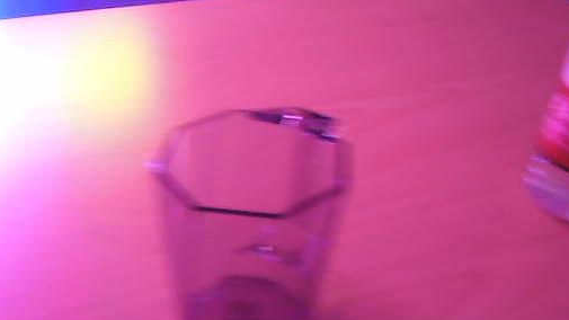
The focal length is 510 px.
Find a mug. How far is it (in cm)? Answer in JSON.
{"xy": [250, 233], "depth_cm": 18.8}
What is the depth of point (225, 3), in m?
0.725
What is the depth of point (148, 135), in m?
0.420
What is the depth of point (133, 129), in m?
0.428
